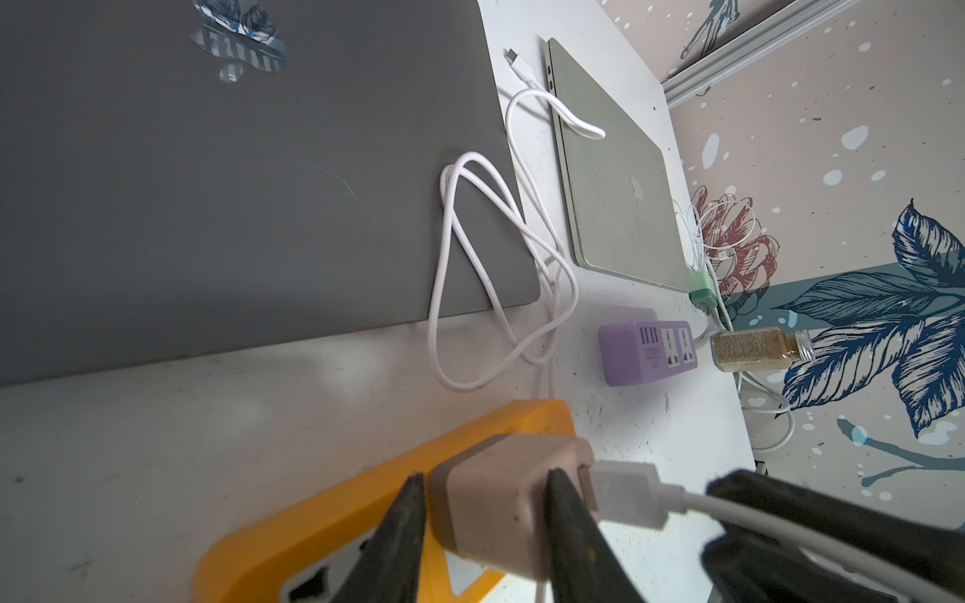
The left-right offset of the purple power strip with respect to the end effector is 5.5 inches right.
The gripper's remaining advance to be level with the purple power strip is 6.7 inches.
